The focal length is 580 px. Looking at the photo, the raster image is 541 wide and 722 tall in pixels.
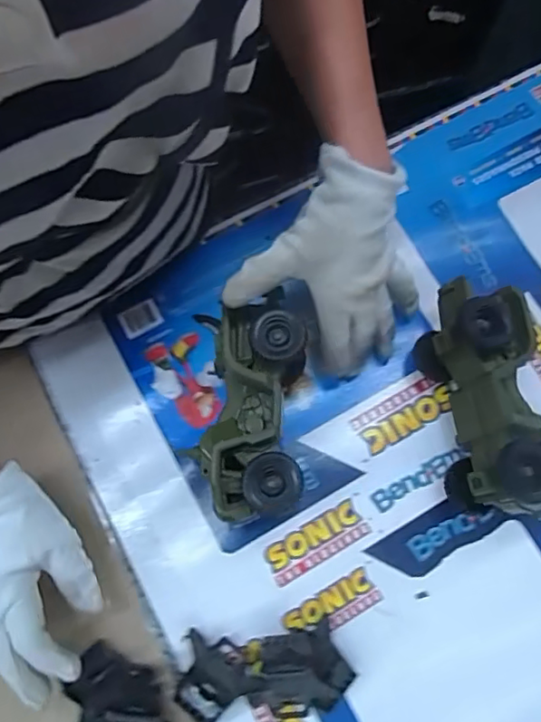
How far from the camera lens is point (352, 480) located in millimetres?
490

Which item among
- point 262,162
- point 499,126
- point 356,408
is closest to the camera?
point 356,408

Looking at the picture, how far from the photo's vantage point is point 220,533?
480mm

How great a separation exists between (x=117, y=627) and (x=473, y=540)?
0.295 m

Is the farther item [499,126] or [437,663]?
[499,126]

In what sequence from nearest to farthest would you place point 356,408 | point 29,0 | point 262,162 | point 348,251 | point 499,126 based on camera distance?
point 29,0 → point 348,251 → point 356,408 → point 499,126 → point 262,162

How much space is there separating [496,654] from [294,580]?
16.7cm

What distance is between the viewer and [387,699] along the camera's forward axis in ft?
1.449

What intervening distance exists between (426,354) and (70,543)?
31.7cm

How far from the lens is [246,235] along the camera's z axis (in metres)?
0.560

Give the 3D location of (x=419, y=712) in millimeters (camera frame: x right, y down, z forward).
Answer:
(114, 269, 437)

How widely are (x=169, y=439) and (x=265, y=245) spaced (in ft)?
0.674

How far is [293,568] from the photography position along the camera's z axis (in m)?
0.472

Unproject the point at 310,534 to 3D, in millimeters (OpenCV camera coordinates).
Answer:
(34, 144, 479)

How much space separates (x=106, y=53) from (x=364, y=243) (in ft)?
0.770

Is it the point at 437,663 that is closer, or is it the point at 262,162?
the point at 437,663

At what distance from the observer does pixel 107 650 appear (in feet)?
1.487

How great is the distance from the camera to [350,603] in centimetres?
46.3

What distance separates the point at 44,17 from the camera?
198 millimetres

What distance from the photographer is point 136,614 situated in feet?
1.533

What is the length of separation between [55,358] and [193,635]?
26.1 cm

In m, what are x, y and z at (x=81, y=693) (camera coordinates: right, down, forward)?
(-0.139, 0.246, 0.436)

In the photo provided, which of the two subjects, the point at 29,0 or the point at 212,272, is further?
the point at 212,272
